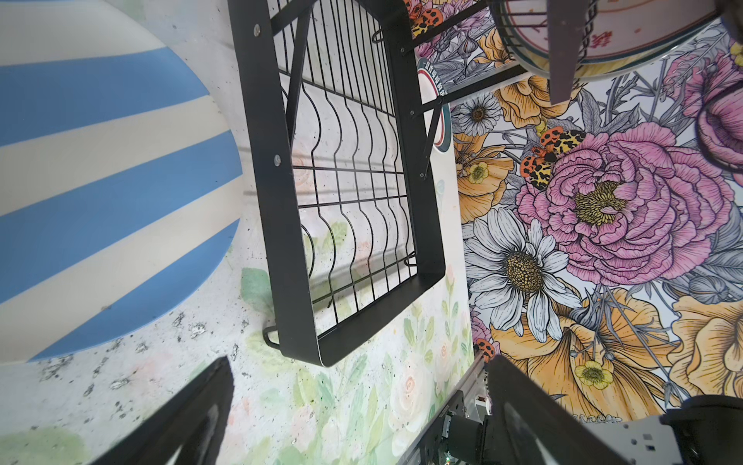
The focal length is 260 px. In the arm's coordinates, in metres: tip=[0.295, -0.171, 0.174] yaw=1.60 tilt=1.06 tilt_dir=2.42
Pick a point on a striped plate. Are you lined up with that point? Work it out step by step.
Striped plate: at (100, 181)
Where the gripper would land if it went straight down: (189, 331)
Error right in the image ~ -0.063 m
Error up in the image ~ 0.091 m
Image right, in the arm's axes = (cos(yaw), sin(yaw)) = (cos(1.60), sin(1.60)) = (-0.029, 1.000)
Image up, in the arm's axes = (-sin(yaw), cos(yaw)) = (-1.000, -0.029)
Move = error right * image right + error up * image up = -0.063 * (-0.029, 1.000) + 0.091 * (-1.000, -0.029) = (-0.089, -0.066) m
Goal = tip + move = (0.295, -0.171) + (-0.089, -0.066) = (0.206, -0.237) m
Distance to move = sqrt((-0.089)**2 + (-0.066)**2) = 0.111 m
Lined up (within 0.02 m)? 0.111 >= 0.02, so no
